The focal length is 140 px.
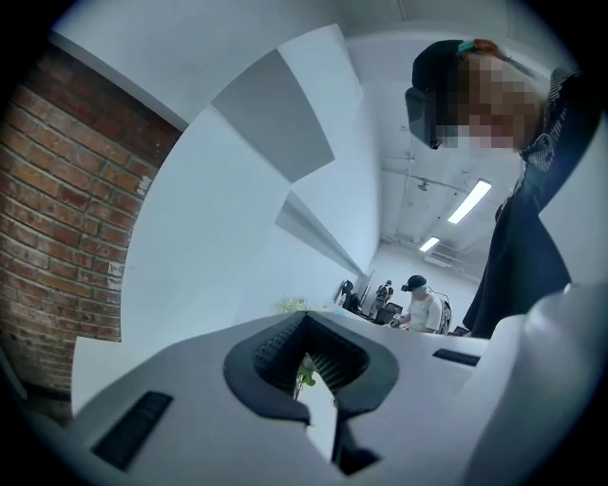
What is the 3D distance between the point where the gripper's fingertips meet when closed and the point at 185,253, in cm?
40.0

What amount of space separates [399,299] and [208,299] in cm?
506.3

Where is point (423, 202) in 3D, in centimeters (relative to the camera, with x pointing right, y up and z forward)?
(242.6, 87.1, 242.5)

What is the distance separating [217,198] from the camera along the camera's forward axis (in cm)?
35.4

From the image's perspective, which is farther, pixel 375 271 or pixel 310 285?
pixel 375 271

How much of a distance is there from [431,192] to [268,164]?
2.986m

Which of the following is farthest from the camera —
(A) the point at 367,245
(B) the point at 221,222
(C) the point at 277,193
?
(A) the point at 367,245

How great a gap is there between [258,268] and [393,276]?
4.768m

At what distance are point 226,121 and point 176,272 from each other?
0.434 m

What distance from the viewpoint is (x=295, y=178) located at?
1.779ft

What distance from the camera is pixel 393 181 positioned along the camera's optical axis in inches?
88.92

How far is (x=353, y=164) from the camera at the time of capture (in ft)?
3.709

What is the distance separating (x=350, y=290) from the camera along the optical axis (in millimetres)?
2673

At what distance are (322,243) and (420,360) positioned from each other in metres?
1.381

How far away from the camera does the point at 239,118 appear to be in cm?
29.1

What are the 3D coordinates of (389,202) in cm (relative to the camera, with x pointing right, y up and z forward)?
(190.7, 96.4, 295.2)

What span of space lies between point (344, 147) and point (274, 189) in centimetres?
74.5

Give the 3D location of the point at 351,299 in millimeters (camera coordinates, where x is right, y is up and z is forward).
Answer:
(902, -1059, 2619)

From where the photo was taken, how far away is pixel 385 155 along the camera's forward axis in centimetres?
184.0

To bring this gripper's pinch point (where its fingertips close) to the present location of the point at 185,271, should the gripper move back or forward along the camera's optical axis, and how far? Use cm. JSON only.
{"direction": "forward", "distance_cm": 22.8}

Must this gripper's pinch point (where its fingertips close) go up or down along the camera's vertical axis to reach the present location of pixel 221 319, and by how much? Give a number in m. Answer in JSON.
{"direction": "down", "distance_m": 0.241}

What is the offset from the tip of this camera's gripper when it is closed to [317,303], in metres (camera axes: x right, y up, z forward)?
(0.164, -0.753, 1.790)

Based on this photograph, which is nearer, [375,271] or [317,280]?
[317,280]

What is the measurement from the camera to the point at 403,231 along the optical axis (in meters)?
3.938

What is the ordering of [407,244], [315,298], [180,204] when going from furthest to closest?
[407,244]
[315,298]
[180,204]

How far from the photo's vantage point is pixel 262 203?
48.6cm
